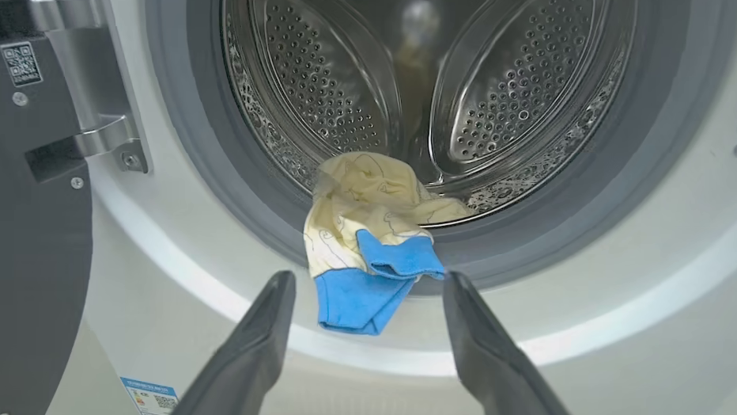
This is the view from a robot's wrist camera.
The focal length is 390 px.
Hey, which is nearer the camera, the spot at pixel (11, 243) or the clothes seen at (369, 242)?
The spot at pixel (11, 243)
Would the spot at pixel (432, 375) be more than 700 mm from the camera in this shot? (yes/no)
No
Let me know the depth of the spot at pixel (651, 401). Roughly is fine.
31 cm
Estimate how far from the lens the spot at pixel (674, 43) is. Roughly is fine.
20 cm
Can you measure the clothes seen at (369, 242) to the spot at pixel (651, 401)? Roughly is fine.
27 cm
